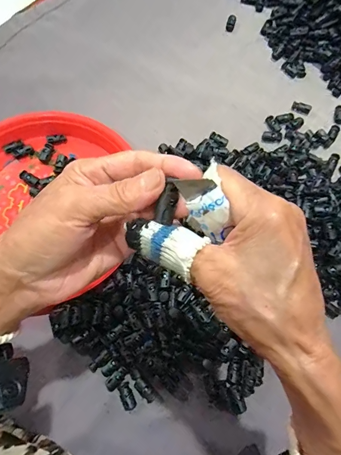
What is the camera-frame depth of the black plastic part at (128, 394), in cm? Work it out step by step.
Edges: (121, 382), (131, 410)
True size across the line of sight ≈ 3.2 cm
Apparent size = √((131 − 121)² + (410 − 382)²) = 30 px
Focal length ≈ 320 px
Depth = focal length × true size ÷ apparent size = 320 × 3.2 ÷ 30 = 34.1 cm
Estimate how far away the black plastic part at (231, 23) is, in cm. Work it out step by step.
Edges: (233, 14), (228, 32)
True size across the line of sight ≈ 3.2 cm
Apparent size = √((233 − 228)² + (32 − 14)²) = 19 px
Depth = focal length × true size ÷ apparent size = 320 × 3.2 ÷ 19 = 53.9 cm
